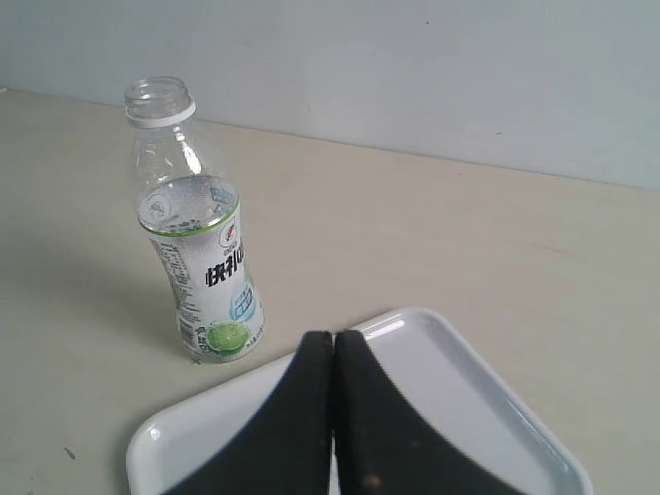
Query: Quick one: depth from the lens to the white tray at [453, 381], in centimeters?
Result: Approx. 38.4 cm
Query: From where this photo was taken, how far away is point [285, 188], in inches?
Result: Approx. 23.8 in
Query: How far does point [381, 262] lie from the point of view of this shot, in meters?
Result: Approx. 0.493 m
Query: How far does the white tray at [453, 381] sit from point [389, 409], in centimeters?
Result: Approx. 32.4 cm
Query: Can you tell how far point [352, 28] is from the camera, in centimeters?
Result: Approx. 57.0 cm
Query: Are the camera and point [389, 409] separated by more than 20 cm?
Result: Nope
